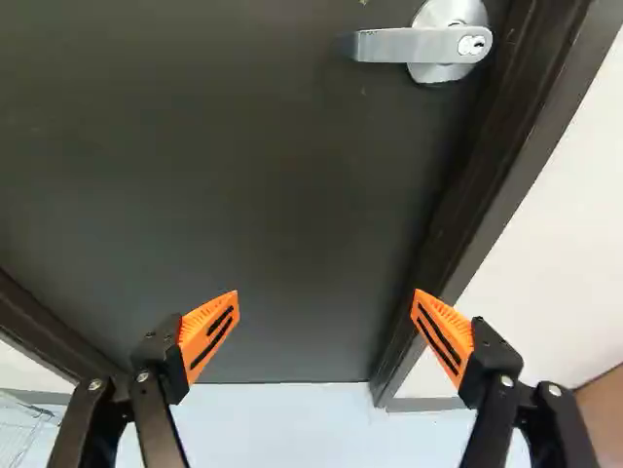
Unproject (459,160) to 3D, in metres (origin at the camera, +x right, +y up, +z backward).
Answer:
(0.199, 0.119, -0.328)

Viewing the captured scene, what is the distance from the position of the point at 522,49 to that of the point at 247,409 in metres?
1.121

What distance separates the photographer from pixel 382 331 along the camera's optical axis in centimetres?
64.5

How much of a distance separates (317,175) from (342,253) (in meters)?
0.167

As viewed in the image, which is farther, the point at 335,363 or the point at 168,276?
the point at 335,363

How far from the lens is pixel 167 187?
36.6 centimetres

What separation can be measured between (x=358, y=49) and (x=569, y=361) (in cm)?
91.3

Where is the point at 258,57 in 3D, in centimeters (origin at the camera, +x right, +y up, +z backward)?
(-7.0, 21.3, -26.2)

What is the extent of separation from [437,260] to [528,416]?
0.320 m

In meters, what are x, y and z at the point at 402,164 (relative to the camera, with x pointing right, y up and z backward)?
(0.122, 0.118, -0.342)

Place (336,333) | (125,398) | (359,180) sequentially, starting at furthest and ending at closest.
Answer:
(336,333) > (359,180) > (125,398)

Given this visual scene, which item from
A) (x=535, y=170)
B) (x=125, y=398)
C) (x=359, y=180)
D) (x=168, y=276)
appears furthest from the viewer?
(x=168, y=276)

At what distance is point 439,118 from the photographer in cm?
30.3

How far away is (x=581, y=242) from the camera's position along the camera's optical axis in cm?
37.4

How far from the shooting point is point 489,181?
285 mm

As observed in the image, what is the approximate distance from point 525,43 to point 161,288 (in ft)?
2.332

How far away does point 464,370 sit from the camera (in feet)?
0.383

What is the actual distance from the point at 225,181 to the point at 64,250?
1.271 ft

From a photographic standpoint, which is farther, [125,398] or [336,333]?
[336,333]

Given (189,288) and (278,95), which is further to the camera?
(189,288)

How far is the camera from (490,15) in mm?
234

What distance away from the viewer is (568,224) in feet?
1.149

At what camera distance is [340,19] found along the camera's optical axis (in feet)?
0.793
